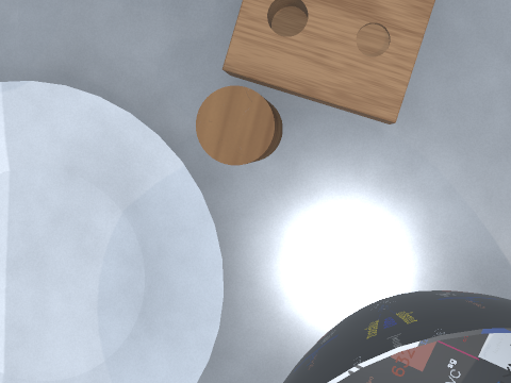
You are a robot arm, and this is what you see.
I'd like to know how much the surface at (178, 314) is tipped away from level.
15°
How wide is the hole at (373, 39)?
0.6 inches
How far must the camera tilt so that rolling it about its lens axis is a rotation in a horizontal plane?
7°
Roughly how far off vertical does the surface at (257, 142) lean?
90°
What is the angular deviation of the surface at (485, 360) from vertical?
90°
